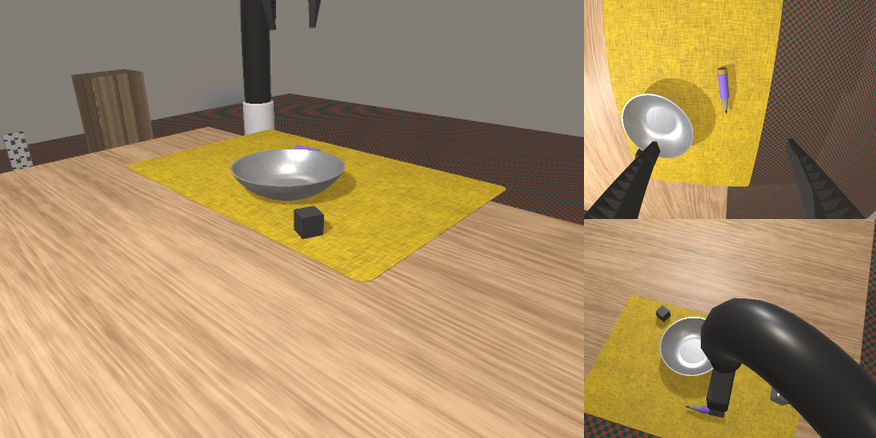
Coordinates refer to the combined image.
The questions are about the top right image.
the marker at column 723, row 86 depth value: 33 centimeters
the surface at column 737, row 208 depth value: 227 centimeters
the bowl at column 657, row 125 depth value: 39 centimeters
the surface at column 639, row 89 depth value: 35 centimeters
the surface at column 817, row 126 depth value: 152 centimeters
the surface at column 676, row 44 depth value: 30 centimeters
